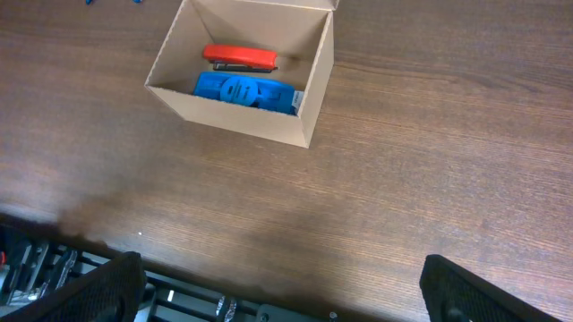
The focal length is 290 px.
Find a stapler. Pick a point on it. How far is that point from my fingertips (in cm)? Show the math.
Where the fingertips would meet: at (283, 266), depth ≈ 9.5 cm
Stapler: at (231, 58), depth ≈ 40.4 cm
Forward = object depth − fingertip depth = 40.4 − 9.5 = 30.9 cm
Right of the fingertips ≈ -7.3 cm
Down from the fingertips ≈ -17.6 cm
Total distance = √(forward² + right² + down²) = √(30.9² + (-7.3)² + (-17.6)²) = 36.3 cm
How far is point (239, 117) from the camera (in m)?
0.350
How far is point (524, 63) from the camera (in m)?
0.374
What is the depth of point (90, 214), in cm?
41.9
